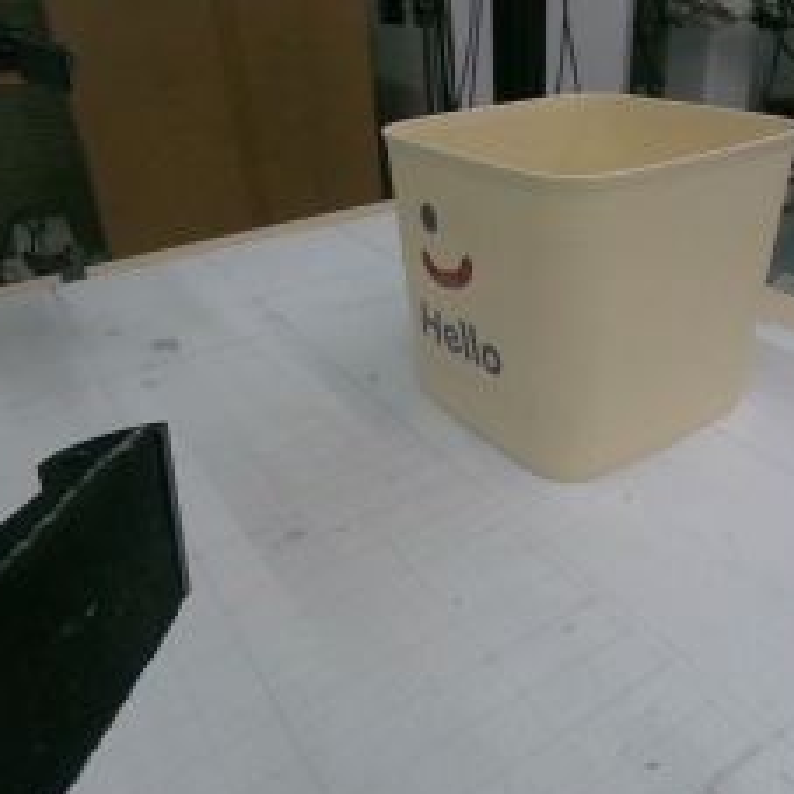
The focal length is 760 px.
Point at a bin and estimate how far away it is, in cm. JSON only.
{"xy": [596, 264], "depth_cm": 30.1}
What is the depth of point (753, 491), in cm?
34.3
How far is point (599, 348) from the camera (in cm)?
32.1
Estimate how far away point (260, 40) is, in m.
1.717
